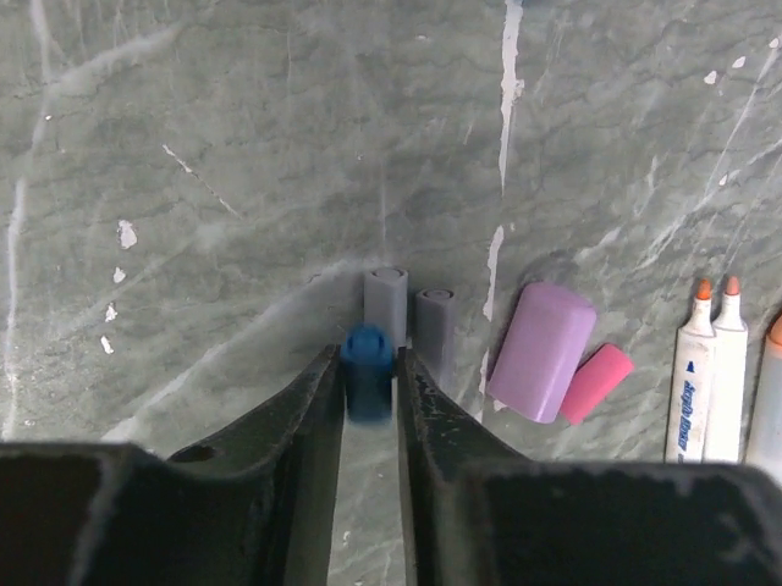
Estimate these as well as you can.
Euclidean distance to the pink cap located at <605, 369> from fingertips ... 3.4 in
